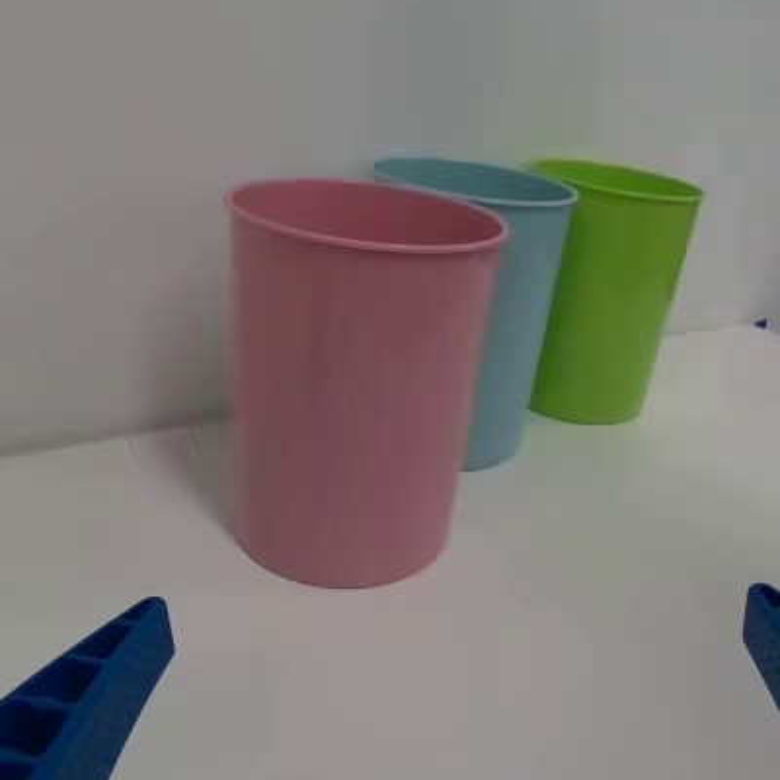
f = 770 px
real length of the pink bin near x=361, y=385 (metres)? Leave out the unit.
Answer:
0.27
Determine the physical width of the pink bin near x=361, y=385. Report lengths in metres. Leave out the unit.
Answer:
0.14
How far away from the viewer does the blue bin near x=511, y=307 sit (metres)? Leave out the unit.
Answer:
0.57
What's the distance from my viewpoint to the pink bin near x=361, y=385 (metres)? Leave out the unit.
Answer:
0.42
